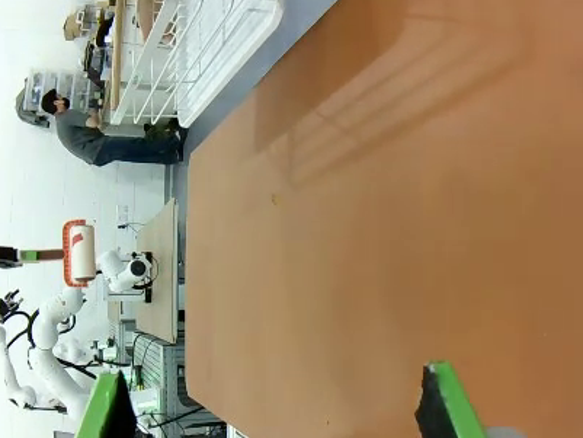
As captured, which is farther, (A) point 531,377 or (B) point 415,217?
(B) point 415,217

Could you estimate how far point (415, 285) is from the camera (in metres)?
0.487

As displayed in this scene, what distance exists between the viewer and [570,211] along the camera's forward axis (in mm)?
325

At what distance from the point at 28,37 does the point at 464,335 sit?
13.462 feet

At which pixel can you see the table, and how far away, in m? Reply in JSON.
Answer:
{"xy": [487, 182], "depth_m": 0.408}

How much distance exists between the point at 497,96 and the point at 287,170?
0.452 m

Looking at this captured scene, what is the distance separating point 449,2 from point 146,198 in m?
3.516

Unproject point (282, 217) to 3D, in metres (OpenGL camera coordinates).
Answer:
(-0.014, 0.002, -0.817)

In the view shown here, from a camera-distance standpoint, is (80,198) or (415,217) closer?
(415,217)

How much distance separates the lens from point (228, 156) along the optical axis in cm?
113.8

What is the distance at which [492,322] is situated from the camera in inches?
15.18

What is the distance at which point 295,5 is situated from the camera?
8.570 ft

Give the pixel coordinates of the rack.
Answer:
[211,8]

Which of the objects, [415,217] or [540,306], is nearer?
[540,306]

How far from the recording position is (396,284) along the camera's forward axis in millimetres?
517

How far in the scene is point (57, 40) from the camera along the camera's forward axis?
3.649 metres

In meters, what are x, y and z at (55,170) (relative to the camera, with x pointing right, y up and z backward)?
(-1.684, 0.360, -3.511)

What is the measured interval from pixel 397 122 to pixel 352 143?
3.95 inches

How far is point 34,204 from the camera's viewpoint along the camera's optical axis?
3.407 metres
